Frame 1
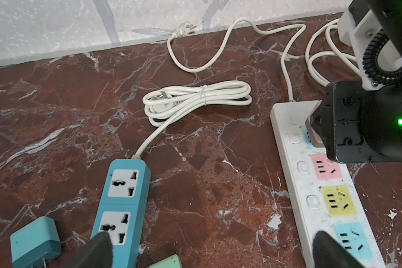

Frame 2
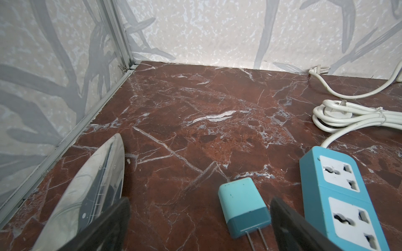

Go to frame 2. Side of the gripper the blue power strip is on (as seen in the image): right
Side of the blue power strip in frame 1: left.
